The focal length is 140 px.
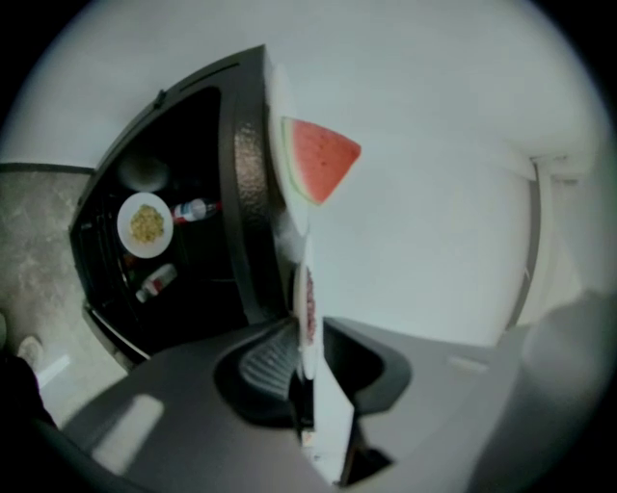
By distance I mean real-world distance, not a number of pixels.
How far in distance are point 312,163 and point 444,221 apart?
646 mm

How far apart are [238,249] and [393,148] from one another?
0.581 meters

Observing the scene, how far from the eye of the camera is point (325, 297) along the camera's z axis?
553 millimetres

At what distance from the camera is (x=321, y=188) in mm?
135

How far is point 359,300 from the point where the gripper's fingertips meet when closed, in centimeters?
50.9

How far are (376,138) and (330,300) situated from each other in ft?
2.055

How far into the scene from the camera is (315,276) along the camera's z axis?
53.7 cm

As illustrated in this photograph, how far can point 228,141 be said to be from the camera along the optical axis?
0.237 ft

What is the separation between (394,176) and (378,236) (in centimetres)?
22.1

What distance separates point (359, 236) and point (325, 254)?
136 millimetres

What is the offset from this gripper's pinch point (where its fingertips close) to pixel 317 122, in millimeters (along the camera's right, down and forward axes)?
(17, -466, 288)

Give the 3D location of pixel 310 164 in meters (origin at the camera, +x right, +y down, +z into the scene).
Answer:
(0.001, -0.069, 0.112)

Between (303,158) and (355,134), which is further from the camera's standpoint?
(355,134)

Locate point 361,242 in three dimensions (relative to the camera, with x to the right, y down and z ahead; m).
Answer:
(0.180, -0.015, 0.498)

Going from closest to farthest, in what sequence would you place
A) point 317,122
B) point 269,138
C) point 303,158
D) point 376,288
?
point 269,138, point 303,158, point 317,122, point 376,288

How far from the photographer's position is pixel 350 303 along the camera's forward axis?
0.555 meters

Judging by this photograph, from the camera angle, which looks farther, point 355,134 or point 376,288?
point 376,288

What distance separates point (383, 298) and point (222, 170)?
64.7 cm

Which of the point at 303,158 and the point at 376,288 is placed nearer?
the point at 303,158

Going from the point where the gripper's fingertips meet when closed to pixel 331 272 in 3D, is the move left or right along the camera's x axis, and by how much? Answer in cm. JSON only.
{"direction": "right", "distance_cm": 7.0}

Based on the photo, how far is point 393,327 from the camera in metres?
0.588

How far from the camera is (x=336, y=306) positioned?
1.840ft

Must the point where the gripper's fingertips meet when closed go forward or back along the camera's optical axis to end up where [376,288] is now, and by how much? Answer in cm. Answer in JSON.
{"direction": "forward", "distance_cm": 42.6}

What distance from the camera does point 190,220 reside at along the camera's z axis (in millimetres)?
365

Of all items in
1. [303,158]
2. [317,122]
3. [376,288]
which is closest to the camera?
[303,158]

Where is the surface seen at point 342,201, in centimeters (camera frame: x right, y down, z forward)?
(11.0, -15.0, 47.0)

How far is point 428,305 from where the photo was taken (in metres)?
0.551
